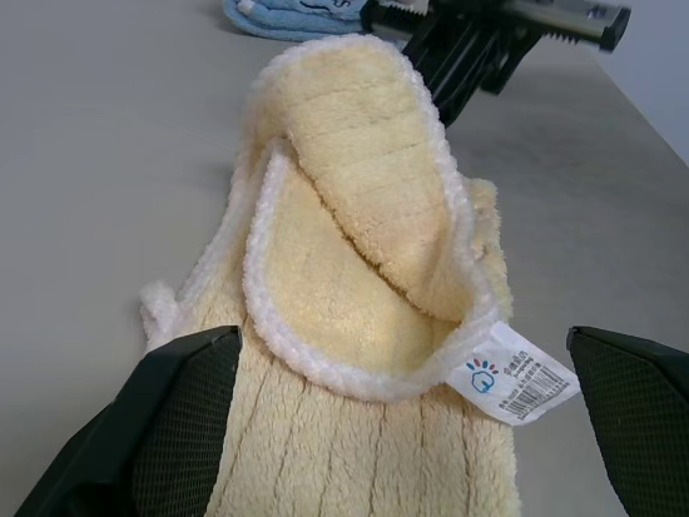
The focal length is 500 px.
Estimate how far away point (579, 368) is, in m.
0.101
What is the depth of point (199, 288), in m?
0.176
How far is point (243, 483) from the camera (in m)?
0.126
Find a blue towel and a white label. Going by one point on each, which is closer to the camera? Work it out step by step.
Blue towel: pixel (279, 19), depth: about 37.6 cm
White label: pixel (510, 378), depth: about 14.6 cm
Depths: 14.6 < 37.6
Closer: white label
